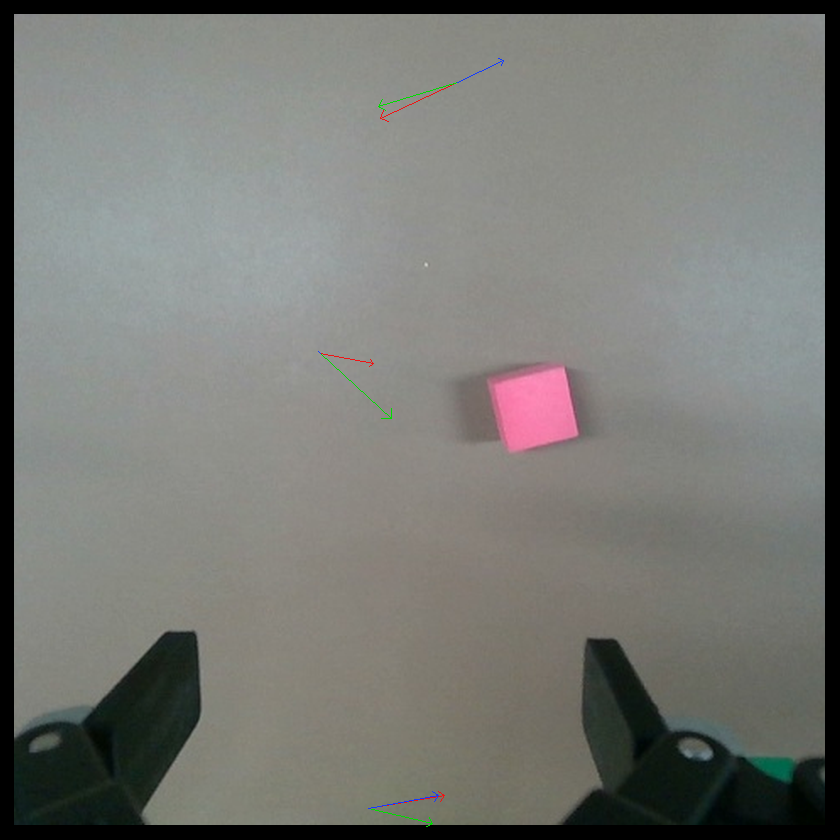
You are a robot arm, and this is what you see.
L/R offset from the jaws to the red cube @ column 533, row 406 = 9 centimetres right.
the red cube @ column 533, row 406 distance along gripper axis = 38 centimetres.
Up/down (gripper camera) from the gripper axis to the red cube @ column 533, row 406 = Up.
